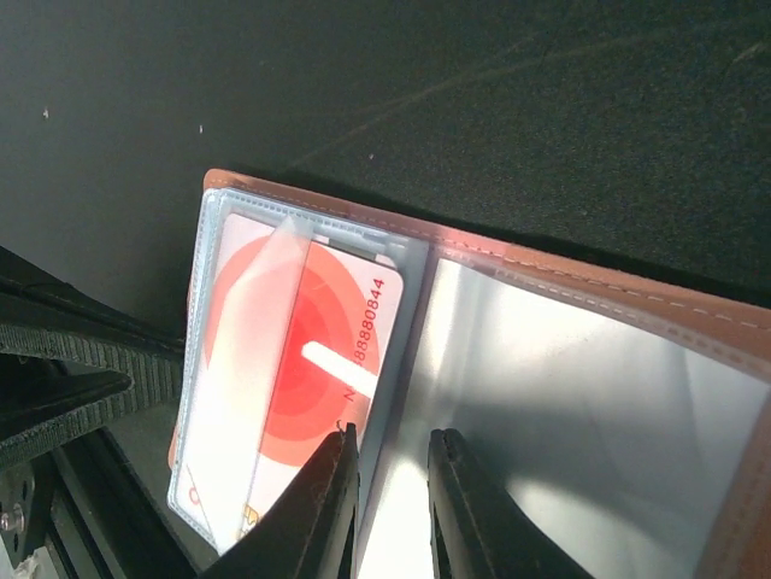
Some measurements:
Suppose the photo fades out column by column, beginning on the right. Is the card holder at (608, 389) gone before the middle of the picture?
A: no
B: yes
B: yes
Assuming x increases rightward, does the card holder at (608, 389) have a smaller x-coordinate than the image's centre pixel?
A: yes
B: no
B: no
